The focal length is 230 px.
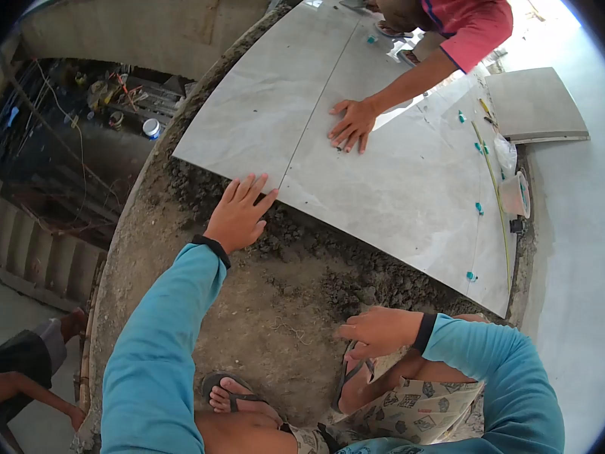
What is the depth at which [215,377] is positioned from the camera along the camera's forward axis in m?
0.417

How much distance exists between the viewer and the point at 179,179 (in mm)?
447

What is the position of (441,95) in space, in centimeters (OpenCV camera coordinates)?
(61.4, -59.5, 77.6)

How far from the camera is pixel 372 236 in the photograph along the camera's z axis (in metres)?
0.557

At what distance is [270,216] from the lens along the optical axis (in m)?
0.500

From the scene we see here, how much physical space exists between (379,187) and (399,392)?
485 millimetres

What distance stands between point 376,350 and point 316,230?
0.304m

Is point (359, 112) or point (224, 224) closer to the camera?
point (224, 224)

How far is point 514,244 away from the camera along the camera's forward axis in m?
0.942

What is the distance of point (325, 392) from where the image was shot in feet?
1.736

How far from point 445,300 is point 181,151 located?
0.929m

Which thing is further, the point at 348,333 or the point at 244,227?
the point at 244,227

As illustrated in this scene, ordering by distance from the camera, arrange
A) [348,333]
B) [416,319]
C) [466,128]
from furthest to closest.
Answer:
[466,128] → [348,333] → [416,319]

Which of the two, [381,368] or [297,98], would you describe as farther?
[381,368]

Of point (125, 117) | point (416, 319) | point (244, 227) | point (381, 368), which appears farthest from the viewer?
point (125, 117)

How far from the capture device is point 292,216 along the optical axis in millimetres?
522

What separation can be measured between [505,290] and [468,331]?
1.099 m

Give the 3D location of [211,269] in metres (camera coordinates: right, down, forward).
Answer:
(-0.135, 0.062, 0.321)

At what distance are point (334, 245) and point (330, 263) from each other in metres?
0.048

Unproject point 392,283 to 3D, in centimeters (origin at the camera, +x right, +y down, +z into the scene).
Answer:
(26.7, 16.1, 63.5)

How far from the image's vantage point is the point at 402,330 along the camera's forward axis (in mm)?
293

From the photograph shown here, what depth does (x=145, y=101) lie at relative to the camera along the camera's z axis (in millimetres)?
2843

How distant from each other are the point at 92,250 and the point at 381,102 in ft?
7.951
